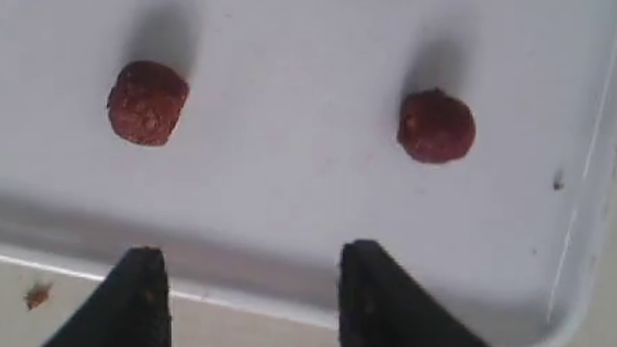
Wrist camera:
Relative to my fingertips, how far to the side is the dates in centimetres? Just the number. Count right as positive.
-3.1

how far forward must the claw go to be level with the dates
I need it in centimetres. Just the number.
11.5

